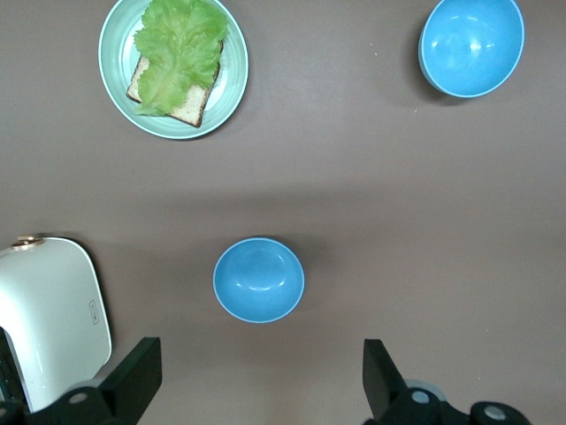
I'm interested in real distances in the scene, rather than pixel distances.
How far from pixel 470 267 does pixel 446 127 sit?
23.2 cm

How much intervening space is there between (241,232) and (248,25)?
295 mm

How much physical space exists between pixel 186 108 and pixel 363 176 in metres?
0.274

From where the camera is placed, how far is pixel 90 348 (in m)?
0.502

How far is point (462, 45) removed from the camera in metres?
0.469

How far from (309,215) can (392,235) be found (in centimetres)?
13.7

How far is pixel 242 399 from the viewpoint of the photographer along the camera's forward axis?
2.023 feet

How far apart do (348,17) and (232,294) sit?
436mm

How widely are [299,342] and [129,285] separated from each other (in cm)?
29.9

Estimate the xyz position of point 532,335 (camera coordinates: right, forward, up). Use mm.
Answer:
(432, 593, -207)

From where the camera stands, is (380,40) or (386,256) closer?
(380,40)

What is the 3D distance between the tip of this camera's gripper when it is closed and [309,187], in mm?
375

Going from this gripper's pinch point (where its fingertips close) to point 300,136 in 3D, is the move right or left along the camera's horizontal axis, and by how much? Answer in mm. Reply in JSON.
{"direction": "right", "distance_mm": 31}

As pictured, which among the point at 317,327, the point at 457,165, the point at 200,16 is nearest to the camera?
the point at 200,16

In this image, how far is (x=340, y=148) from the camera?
50.7cm

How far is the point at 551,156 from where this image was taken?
51.6 centimetres

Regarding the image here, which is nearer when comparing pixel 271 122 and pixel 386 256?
pixel 271 122

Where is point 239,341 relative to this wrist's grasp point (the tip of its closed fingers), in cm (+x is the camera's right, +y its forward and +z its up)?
(-6.9, 42.1, -15.2)

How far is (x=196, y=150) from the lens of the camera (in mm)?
504

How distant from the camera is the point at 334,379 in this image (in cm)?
60.9

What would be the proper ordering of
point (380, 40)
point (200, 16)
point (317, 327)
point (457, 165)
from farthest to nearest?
point (317, 327)
point (457, 165)
point (380, 40)
point (200, 16)

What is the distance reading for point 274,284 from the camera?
554mm

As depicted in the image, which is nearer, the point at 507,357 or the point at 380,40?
the point at 380,40

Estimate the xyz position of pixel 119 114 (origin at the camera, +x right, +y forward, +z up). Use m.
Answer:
(-0.239, 0.490, 0.146)

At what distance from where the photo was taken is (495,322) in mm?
586

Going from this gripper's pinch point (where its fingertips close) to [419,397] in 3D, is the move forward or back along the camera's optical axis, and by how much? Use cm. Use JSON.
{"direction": "back", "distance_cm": 6.2}

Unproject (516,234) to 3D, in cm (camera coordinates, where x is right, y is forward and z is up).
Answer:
(37.0, 54.6, -2.9)
